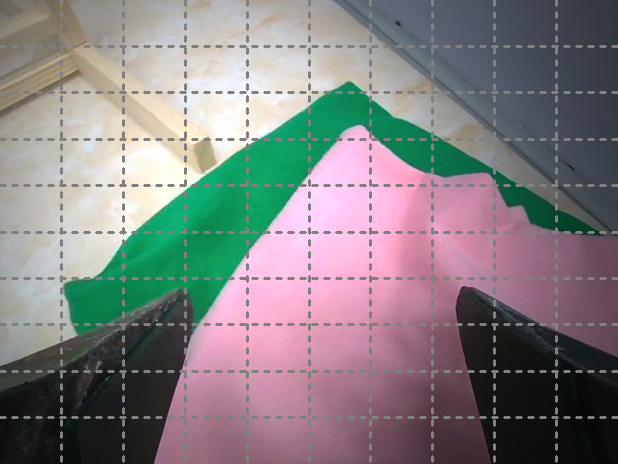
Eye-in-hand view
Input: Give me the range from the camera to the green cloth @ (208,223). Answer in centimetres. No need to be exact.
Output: 22
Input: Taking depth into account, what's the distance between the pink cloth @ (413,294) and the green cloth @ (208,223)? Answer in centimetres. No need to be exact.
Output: 11
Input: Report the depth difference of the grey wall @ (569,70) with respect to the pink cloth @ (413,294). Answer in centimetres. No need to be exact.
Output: 12
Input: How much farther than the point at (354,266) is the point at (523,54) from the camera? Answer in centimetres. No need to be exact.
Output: 13
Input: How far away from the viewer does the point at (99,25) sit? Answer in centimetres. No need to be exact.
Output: 35
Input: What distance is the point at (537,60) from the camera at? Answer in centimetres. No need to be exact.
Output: 31
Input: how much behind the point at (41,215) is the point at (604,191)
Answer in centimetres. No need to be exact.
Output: 5
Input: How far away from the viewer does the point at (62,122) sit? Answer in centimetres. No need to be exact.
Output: 29
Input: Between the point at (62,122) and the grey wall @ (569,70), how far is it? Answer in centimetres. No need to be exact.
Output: 34
